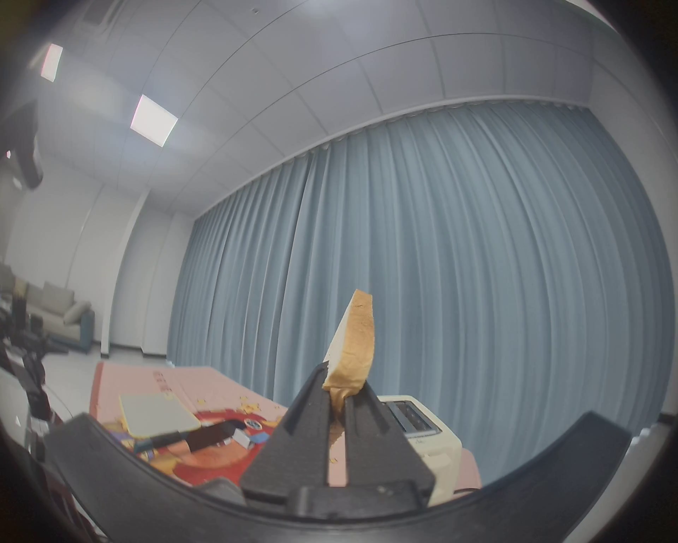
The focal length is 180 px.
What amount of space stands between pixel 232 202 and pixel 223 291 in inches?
56.80

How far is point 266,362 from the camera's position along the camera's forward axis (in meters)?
1.216

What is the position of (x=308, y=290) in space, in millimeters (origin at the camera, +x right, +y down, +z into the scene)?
(-202, 125, 1218)

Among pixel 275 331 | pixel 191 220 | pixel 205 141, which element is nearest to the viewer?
pixel 275 331

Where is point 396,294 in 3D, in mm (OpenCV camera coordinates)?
(311, 126, 970)

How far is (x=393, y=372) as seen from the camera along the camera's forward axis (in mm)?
847

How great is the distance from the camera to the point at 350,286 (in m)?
1.118

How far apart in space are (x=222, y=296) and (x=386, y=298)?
1.746 m

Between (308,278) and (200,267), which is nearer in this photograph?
(308,278)

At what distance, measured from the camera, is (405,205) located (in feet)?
3.598

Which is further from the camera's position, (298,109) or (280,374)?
(298,109)

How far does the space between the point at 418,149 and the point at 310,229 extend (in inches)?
41.32

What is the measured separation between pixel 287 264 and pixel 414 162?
123.1cm

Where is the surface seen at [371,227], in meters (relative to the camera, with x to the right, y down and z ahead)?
(0.208, -0.285, 1.154)

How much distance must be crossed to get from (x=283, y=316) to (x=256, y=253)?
73.3 cm

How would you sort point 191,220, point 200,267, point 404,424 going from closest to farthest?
1. point 404,424
2. point 200,267
3. point 191,220

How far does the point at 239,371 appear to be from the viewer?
1.420 meters

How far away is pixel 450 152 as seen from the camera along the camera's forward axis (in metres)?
1.027

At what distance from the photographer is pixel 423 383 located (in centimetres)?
77.8

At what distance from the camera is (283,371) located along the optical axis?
1.130m

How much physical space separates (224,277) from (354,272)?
5.127 ft

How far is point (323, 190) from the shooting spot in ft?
4.775

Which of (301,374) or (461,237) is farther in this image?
(301,374)
